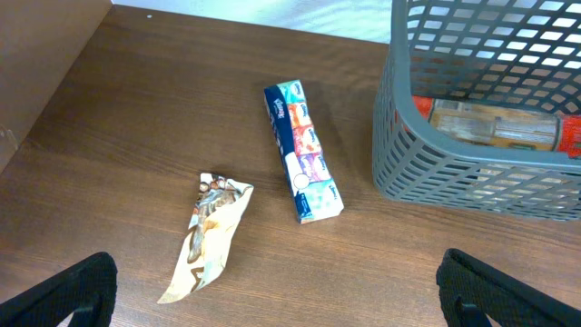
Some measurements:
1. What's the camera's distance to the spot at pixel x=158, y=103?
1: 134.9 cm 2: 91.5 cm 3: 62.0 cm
3
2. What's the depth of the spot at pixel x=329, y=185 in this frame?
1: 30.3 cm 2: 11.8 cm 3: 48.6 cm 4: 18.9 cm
3
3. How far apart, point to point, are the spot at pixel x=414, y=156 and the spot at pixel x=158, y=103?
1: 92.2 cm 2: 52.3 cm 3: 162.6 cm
2
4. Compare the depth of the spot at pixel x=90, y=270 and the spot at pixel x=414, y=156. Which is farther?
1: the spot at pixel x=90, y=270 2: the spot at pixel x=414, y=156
2
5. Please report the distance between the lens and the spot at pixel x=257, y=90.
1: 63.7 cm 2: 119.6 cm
1
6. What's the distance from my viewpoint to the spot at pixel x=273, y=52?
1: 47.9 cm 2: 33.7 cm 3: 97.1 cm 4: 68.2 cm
4
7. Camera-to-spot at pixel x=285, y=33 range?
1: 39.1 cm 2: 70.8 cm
2
